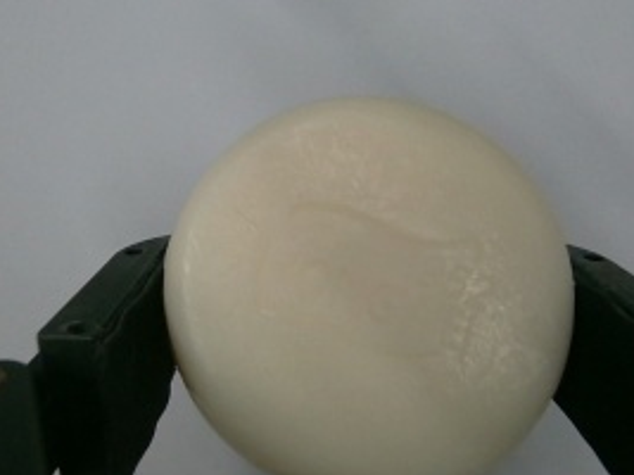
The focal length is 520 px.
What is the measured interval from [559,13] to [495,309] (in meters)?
0.121

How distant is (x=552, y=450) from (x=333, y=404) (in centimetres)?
8.0

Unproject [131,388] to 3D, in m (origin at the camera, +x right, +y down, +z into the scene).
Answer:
(-0.026, 0.021, 0.072)

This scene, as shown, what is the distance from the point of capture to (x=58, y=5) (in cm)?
15.5

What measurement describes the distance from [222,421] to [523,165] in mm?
107

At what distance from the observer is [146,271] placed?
3.22 inches

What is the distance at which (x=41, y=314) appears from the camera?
13.2 cm

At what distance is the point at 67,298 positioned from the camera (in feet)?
0.436

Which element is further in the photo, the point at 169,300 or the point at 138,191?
the point at 138,191

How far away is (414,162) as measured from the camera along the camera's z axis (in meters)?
0.076

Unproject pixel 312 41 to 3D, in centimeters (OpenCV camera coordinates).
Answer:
(-0.1, -5.8, 15.1)

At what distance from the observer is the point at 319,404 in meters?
0.070

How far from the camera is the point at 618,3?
0.154 metres

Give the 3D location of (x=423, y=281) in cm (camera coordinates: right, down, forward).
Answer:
(1.5, 0.6, 7.2)

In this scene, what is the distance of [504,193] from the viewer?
77mm

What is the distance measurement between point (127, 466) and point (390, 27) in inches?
5.23

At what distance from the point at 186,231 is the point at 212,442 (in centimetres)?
6.9

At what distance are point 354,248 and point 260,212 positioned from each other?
15 mm

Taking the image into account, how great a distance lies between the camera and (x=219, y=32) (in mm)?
152

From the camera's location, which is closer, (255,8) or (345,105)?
(345,105)

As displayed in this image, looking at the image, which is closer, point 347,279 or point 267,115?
point 347,279
